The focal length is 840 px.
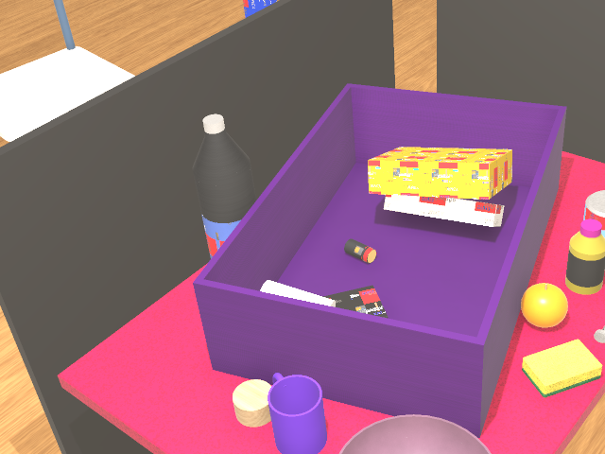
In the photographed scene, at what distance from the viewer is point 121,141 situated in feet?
4.243

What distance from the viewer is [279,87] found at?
60.66 inches

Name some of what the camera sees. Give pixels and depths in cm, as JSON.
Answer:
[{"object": "box", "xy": [447, 209], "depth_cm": 139.7}, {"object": "bottle", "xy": [586, 259], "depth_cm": 125.7}, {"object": "cylinder", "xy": [251, 403], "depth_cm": 113.9}, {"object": "battery", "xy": [360, 251], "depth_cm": 139.7}]

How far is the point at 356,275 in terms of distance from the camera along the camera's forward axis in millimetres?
1382

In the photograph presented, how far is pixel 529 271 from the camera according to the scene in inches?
51.93

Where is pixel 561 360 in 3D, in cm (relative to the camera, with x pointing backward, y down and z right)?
(-115.7, 18.5, 35.9)

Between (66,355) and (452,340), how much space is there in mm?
661

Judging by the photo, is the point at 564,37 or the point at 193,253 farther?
the point at 564,37

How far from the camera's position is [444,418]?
1.101 meters

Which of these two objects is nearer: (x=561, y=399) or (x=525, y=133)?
(x=561, y=399)

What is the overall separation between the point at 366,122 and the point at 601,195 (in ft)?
1.547

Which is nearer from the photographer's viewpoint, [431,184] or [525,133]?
[431,184]

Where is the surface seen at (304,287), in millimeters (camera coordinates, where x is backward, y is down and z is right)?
(-1371, 98, 4)

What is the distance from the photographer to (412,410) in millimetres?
1117

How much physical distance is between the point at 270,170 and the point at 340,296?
0.389 meters

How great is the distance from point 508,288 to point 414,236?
35.1 cm

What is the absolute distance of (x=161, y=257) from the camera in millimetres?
1447

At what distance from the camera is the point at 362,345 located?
1.082 meters
